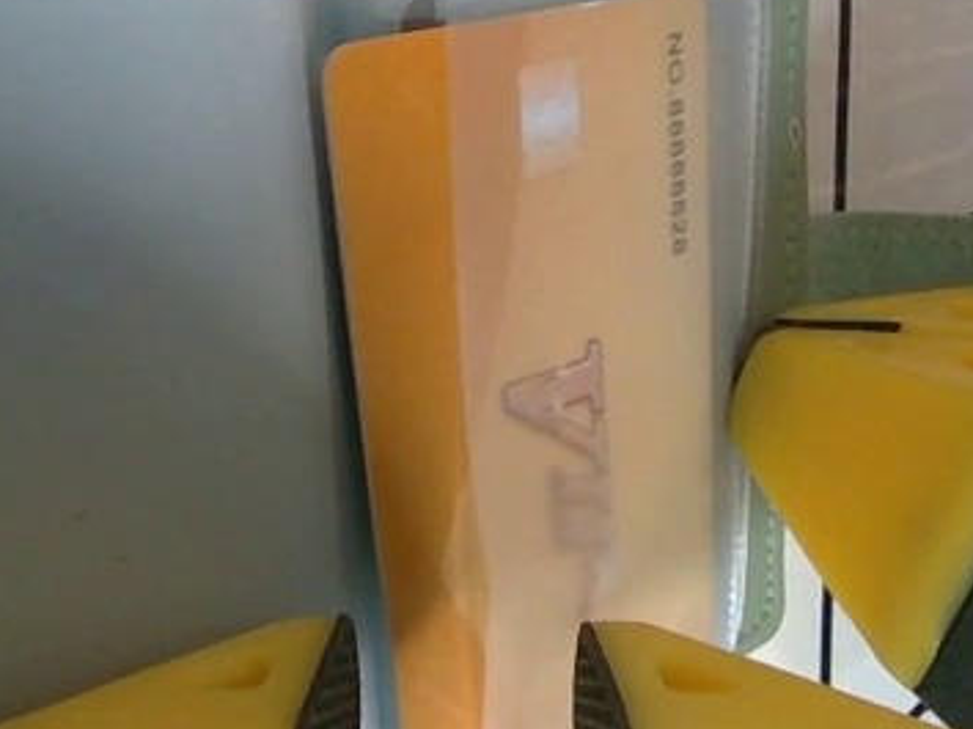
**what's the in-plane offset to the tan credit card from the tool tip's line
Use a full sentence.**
Move 0.2 in to the right and 1.4 in up to align with the tan credit card.

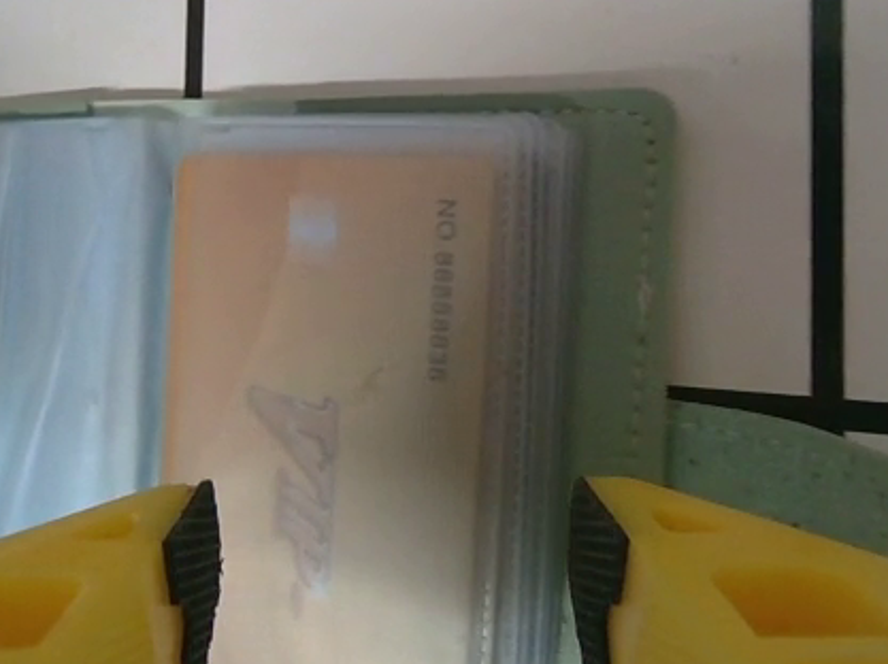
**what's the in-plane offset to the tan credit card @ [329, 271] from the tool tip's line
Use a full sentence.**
Move 0.3 in to the left and 0.4 in up to align with the tan credit card.

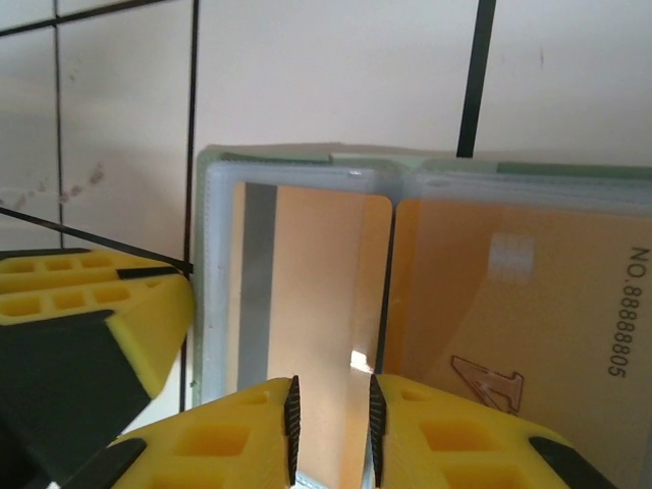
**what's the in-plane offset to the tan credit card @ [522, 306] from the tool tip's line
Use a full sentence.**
Move 1.5 in to the right and 0.9 in up to align with the tan credit card @ [522, 306].

